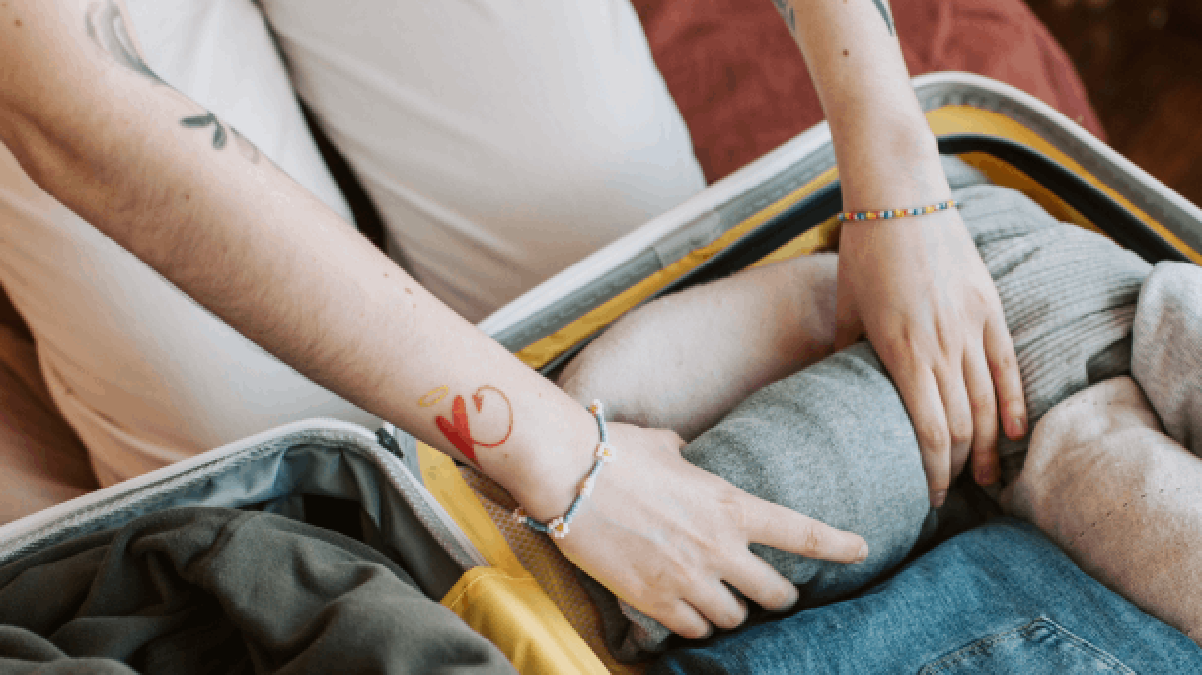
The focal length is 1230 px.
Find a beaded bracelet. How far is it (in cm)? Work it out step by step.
Pixel: (583, 484)
Edge pixels: (543, 533), (604, 405)
Apparent span = sqrt((604 - 543)^2 + (533 - 405)^2) = 142 px
Actual span ≈ 7.7 cm
Depth = focal length * actual span / apparent span = 1230 * 7.7 / 142 = 66.7 cm
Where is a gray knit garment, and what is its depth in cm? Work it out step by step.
Pixel: (863, 409)
Edge pixels: (614, 650), (1108, 239)
Apparent span = sqrt((1108 - 614)^2 + (650 - 239)^2) = 643 px
Actual span ≈ 36.8 cm
Depth = focal length * actual span / apparent span = 1230 * 36.8 / 643 = 70.4 cm
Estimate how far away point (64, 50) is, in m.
0.58
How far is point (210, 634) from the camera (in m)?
0.57
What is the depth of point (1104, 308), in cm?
74.0
